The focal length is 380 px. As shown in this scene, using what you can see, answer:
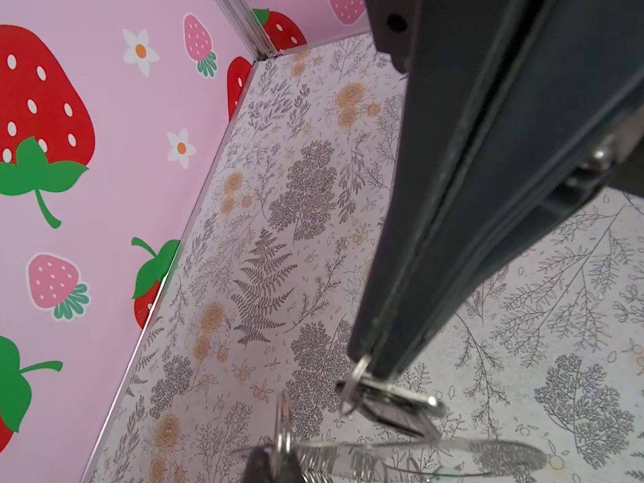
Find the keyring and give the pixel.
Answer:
(455, 449)

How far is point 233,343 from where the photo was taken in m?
0.484

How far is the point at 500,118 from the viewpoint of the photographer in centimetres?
7.2

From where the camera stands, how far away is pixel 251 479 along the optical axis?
0.257 feet

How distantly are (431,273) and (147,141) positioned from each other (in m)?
0.610

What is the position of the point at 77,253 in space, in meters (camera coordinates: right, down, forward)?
(-0.345, 0.015, 0.498)

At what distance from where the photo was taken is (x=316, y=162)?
560mm

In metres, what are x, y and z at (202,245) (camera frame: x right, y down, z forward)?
(-0.195, 0.007, 0.592)

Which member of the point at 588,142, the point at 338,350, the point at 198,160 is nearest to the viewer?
the point at 588,142

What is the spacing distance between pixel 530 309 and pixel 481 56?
1.121ft

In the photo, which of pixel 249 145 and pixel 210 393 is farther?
pixel 249 145

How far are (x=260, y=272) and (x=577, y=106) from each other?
47.0cm

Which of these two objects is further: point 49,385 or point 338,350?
point 49,385

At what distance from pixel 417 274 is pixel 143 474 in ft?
1.727

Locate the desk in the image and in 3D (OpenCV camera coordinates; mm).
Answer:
[632, 305], at (244, 48, 339)

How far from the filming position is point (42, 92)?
45.0 cm

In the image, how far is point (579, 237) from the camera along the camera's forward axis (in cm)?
37.5

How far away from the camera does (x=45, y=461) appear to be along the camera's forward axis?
47.3 centimetres

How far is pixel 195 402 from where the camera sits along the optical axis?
1.543 ft
